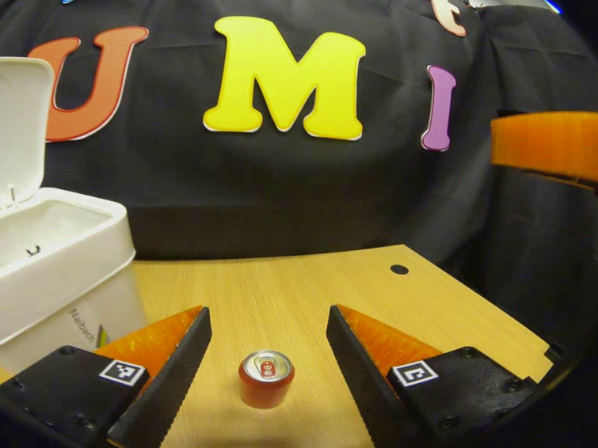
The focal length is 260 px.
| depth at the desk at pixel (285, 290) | 51.2 cm. |
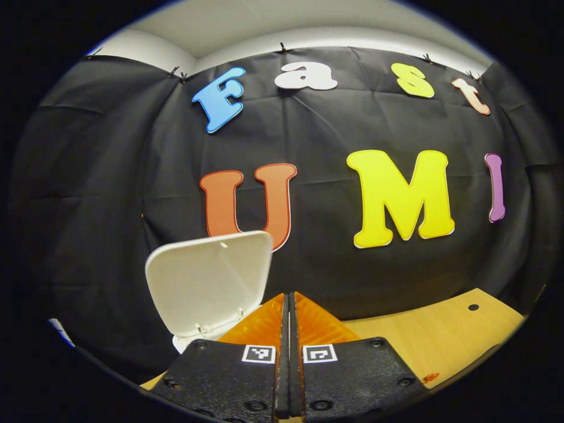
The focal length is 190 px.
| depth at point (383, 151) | 45.6 cm. |
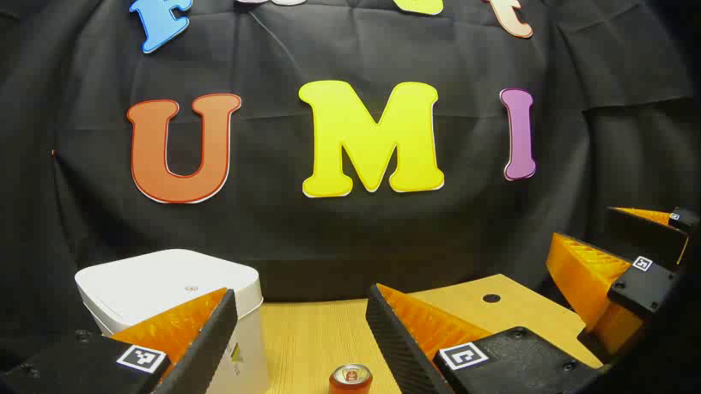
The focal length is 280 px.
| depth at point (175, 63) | 52.2 cm. |
